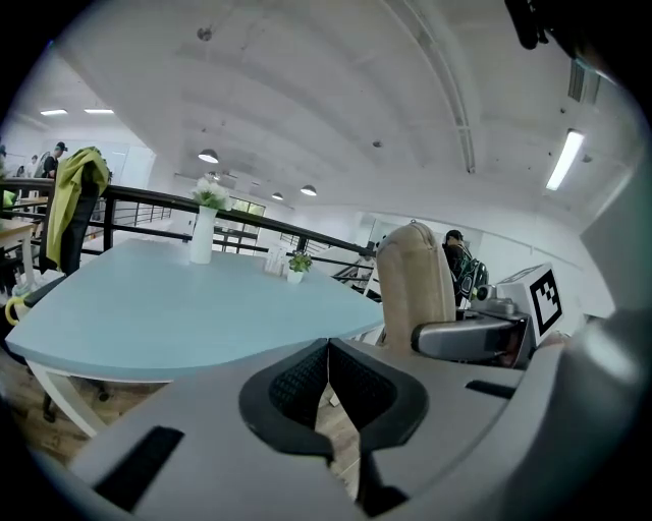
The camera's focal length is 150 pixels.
(1) what is distance between the spot at pixel (307, 214) and the spot at pixel (412, 312)
Report lengths in m.
Solution: 6.21m
(2) What's the length of the vector from the spot at pixel (338, 256) to the spot at pixel (428, 188), in m?
Solution: 2.82m
(3) which is nearer, the spot at pixel (416, 139) or the spot at pixel (412, 312)
Solution: the spot at pixel (412, 312)
(4) What's the z-distance of the spot at pixel (338, 256) from the camera, in m?
Solution: 3.42m
(5) checking depth order, the spot at pixel (311, 223) or the spot at pixel (389, 313) nearer the camera?
Solution: the spot at pixel (389, 313)
(6) What is the Euclidean distance between the spot at pixel (416, 139) and the spot at pixel (389, 313), in m?
Solution: 3.92m
